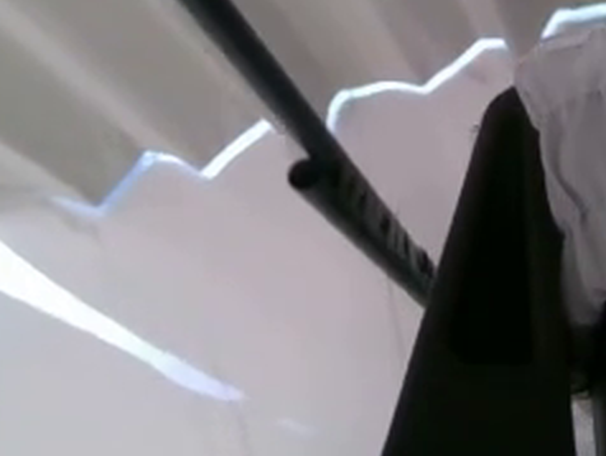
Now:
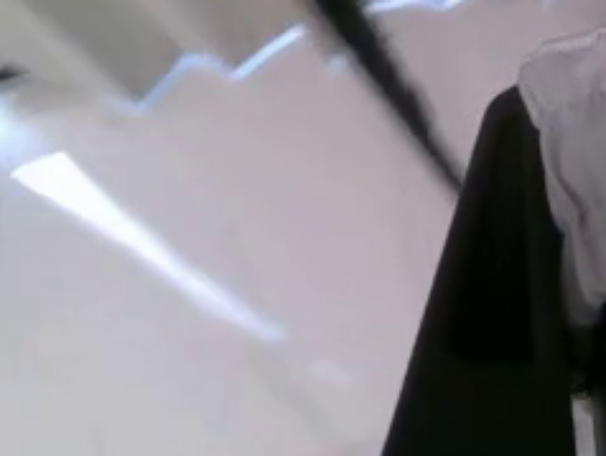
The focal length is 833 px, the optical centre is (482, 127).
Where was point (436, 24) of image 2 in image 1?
[413, 106]
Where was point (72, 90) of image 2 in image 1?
[26, 191]
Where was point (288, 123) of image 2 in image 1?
[262, 223]
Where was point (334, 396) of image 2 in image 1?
out of view
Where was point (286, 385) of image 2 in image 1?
out of view
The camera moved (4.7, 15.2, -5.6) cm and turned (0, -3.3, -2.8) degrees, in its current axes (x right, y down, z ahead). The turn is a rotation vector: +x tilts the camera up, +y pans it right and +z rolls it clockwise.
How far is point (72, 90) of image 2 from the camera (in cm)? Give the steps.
Match in image 1: (26, 191)
Lens distortion: small
Without the rotation = (26, 191) rotated by (0, 3.3, 2.8) degrees = (84, 169)
Parallax in y = 169 − 90 = 79 px
Pixels from centre = 169 − 127 = 42 px
Depth = (focal length × move down − pixels from centre × move ahead) ÷ parallax = (833 × 15.2 − 42 × (-5.6)) ÷ 79 = (12661.6 − (-235.2)) ÷ 79 = 12896.8 ÷ 79 = 163.3 cm
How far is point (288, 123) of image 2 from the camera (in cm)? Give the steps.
Match in image 1: (262, 223)
Lens distortion: small
Without the rotation = (262, 223) rotated by (0, 3.3, 2.8) degrees = (308, 212)
Parallax in y = 212 − 123 = 89 px
Pixels from centre = 212 − 127 = 85 px
Depth = (focal length × move down − pixels from centre × move ahead) ÷ parallax = (833 × 15.2 − 85 × (-5.6)) ÷ 89 = (12661.6 − (-476)) ÷ 89 = 13137.6 ÷ 89 = 147.6 cm
